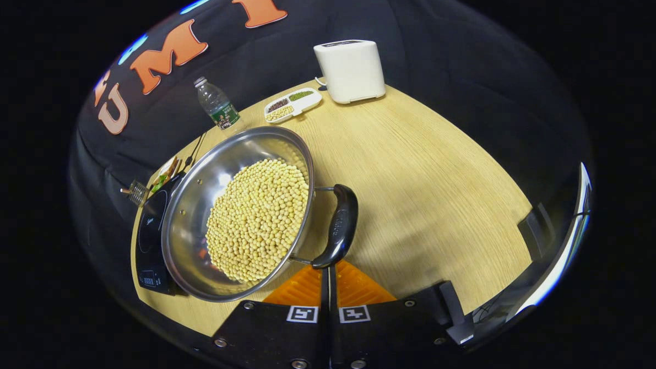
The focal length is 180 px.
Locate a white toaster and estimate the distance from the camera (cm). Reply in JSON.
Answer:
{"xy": [350, 71], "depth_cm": 27.2}

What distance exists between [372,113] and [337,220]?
274 millimetres

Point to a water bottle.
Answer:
(216, 104)

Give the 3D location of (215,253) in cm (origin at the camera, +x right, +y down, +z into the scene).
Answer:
(-16.4, 11.5, 20.0)

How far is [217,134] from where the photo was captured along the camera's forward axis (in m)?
0.505

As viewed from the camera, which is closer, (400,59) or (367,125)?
(367,125)

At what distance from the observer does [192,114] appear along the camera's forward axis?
528 mm

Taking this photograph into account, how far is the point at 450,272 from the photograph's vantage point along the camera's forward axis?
0.124 metres

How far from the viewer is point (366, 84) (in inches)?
11.70

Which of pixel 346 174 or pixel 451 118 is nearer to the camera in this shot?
pixel 346 174

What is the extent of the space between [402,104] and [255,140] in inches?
11.49

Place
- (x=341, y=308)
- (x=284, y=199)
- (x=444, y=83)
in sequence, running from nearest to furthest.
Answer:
1. (x=341, y=308)
2. (x=284, y=199)
3. (x=444, y=83)

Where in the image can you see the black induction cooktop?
(150, 229)

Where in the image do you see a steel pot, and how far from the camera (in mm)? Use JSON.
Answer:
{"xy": [204, 195], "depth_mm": 257}

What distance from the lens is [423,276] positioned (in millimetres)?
132

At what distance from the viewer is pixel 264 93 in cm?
60.4

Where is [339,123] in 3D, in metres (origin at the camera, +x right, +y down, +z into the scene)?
(0.021, -0.130, 0.315)

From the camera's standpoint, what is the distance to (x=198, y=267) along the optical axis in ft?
0.568

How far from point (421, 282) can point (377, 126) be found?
0.881 ft

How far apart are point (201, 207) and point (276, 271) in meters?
0.227

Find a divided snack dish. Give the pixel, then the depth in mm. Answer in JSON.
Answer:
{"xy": [292, 103], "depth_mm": 401}

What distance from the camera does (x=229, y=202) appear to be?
0.810ft
